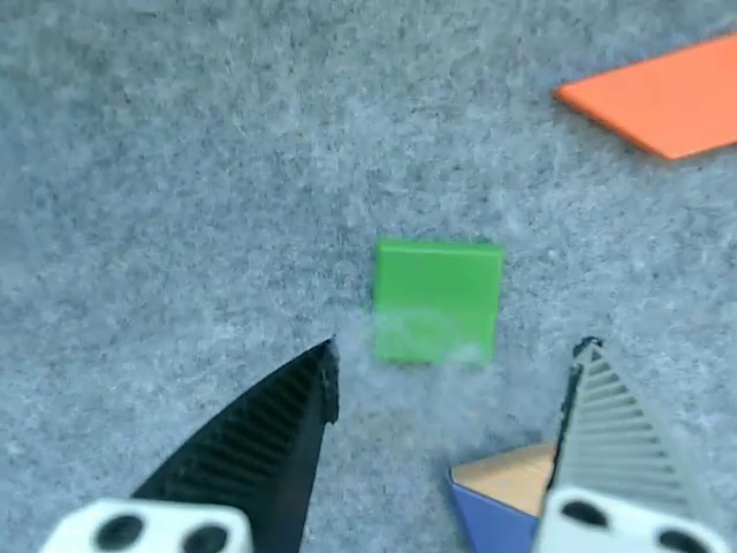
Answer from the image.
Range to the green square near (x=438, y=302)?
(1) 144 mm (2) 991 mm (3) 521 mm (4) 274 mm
1
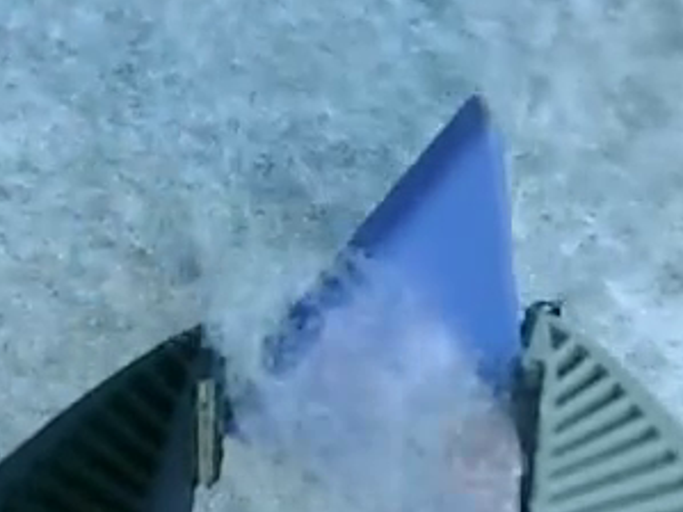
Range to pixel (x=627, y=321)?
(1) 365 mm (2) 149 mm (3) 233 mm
2
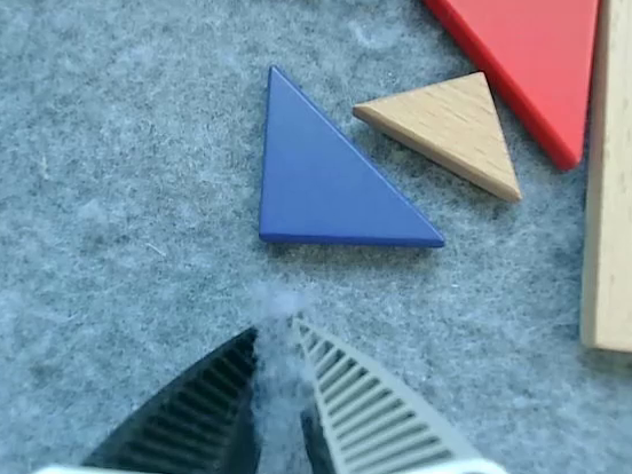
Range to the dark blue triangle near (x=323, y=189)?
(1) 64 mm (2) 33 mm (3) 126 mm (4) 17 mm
3
